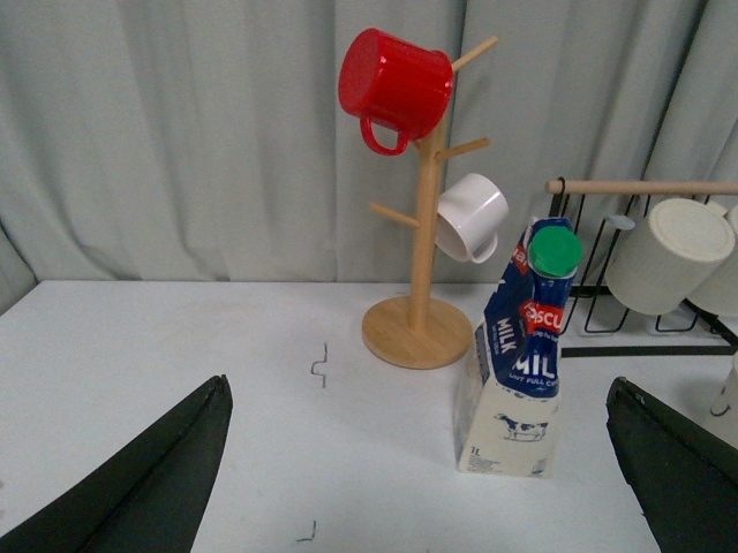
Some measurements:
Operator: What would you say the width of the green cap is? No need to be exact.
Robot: 1 inch
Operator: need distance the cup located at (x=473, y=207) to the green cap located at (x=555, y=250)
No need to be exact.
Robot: 7 inches
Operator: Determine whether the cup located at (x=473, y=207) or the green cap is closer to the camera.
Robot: the green cap
